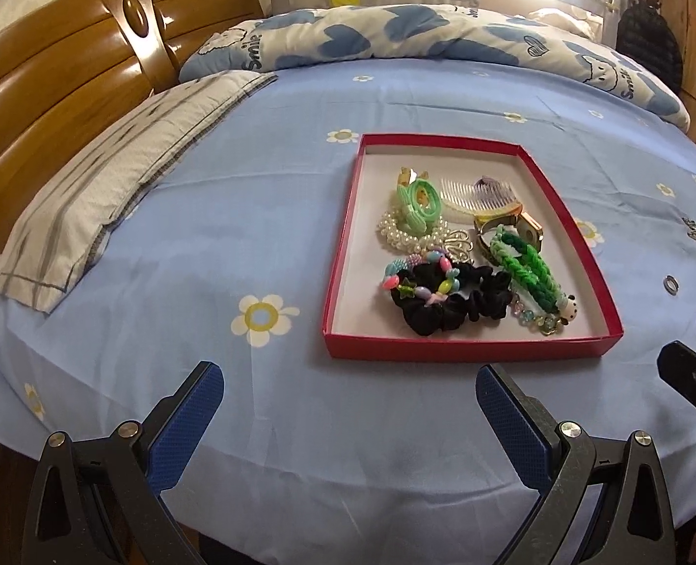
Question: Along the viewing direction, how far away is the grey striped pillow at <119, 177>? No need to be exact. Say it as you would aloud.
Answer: thirty-four centimetres

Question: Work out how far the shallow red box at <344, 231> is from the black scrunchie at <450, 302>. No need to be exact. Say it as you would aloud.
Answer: ten centimetres

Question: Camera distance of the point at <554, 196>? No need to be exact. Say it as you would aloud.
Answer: twenty-five centimetres

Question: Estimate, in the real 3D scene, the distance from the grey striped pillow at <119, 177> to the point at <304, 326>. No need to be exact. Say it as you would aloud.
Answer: thirty-nine centimetres

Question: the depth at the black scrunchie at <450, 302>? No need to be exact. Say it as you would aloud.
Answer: nineteen centimetres

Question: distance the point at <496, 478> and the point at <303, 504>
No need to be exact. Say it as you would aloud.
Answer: eleven centimetres

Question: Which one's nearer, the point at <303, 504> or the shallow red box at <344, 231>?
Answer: the point at <303, 504>

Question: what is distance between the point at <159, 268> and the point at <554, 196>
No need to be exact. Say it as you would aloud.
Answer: forty-one centimetres

